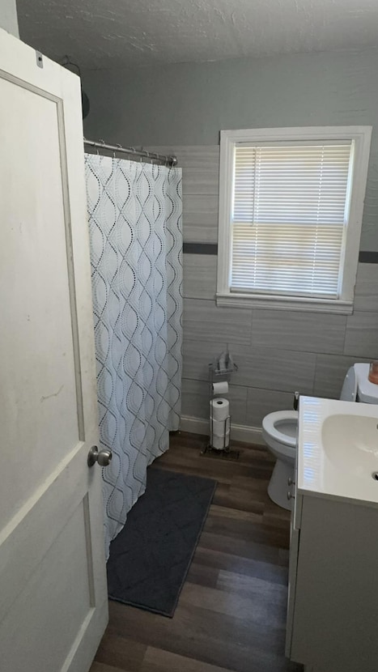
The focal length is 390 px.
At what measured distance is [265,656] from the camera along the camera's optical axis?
1.55 m

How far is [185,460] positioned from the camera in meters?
2.63

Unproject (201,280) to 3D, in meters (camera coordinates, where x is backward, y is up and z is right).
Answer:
(-2.55, 0.38, 0.09)

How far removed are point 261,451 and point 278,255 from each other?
1.32m

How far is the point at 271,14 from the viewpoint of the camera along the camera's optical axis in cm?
157

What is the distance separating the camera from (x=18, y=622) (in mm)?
1008

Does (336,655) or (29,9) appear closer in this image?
(336,655)

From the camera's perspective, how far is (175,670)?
1.51m

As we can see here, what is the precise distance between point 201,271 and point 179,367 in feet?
2.21

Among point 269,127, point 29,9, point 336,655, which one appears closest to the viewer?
point 336,655

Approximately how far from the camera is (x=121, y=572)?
188 cm

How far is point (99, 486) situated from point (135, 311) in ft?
2.97

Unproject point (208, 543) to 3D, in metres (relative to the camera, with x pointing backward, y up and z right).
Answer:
(-2.01, -1.00, 0.10)

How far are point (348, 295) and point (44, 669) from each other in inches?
83.0

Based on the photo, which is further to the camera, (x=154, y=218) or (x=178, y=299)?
(x=178, y=299)

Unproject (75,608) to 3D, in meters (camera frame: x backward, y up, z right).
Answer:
(-1.34, -0.85, -0.36)

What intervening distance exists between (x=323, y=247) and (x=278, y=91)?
36.7 inches

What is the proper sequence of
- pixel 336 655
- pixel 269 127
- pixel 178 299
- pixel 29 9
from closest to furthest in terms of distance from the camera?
pixel 336 655, pixel 29 9, pixel 269 127, pixel 178 299

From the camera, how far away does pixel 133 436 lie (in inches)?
85.2

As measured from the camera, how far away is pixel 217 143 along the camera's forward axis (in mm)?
2257

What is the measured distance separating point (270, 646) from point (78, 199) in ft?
5.71

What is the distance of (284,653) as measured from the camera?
5.10 feet

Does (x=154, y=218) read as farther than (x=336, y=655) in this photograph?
Yes
